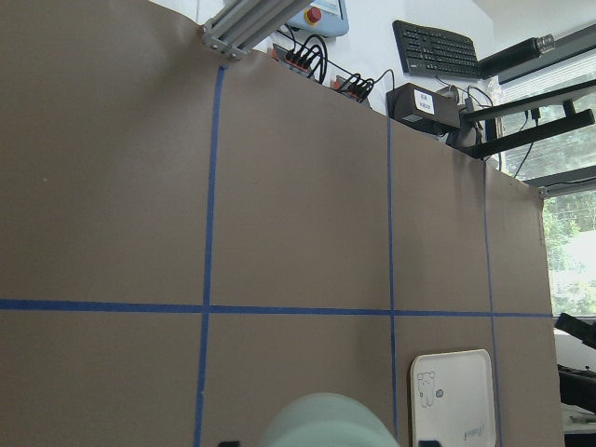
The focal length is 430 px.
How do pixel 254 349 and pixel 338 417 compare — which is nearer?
pixel 338 417

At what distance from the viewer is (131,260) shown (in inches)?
20.03

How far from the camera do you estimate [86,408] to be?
1.488 feet

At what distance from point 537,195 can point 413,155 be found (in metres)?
0.681

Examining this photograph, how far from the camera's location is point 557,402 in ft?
4.093

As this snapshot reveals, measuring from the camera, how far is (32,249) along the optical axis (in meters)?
0.444

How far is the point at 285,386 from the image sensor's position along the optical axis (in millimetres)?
626

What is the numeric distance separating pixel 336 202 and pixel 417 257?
24.9 centimetres

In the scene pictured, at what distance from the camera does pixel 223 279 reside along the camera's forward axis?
58.4 centimetres

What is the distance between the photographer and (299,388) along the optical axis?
25.26 inches

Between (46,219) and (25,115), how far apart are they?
0.112 metres

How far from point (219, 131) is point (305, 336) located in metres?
0.332

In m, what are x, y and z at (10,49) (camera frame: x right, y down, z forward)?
(-0.305, -0.187, 0.456)

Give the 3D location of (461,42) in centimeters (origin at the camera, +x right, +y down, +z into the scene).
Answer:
(52.1, -58.4, 137.7)

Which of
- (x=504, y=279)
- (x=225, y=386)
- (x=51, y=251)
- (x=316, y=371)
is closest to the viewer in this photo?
(x=51, y=251)

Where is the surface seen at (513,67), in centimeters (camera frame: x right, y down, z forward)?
(71.2, -52.2, 142.5)

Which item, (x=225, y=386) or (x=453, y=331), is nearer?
(x=225, y=386)

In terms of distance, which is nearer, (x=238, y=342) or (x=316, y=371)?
(x=238, y=342)

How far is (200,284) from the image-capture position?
1.842ft

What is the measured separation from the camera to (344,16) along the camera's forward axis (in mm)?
961

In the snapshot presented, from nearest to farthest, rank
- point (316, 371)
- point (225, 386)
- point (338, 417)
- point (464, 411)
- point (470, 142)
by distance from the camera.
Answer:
point (338, 417) < point (225, 386) < point (316, 371) < point (464, 411) < point (470, 142)

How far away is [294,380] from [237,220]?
0.251 meters

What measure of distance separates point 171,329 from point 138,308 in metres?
0.049
